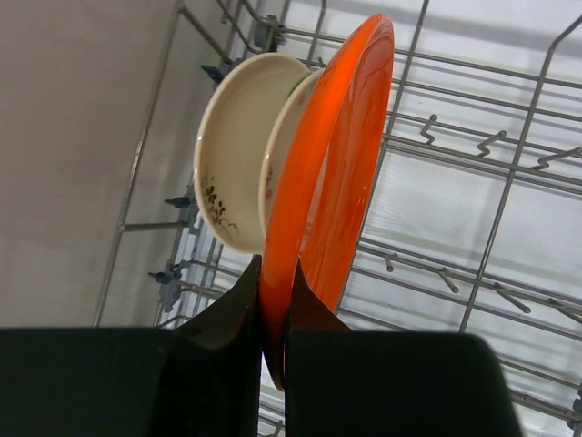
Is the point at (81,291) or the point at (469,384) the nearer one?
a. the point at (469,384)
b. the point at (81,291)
a.
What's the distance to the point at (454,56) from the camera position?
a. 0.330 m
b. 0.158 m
a.
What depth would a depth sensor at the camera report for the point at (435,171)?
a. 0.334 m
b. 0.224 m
a.
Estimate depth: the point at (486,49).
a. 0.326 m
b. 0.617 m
a.
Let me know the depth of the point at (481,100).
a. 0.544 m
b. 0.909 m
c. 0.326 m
c.
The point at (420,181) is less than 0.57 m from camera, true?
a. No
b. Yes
b.
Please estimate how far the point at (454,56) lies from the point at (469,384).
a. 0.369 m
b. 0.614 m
a.
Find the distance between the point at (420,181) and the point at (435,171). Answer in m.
0.016 m.
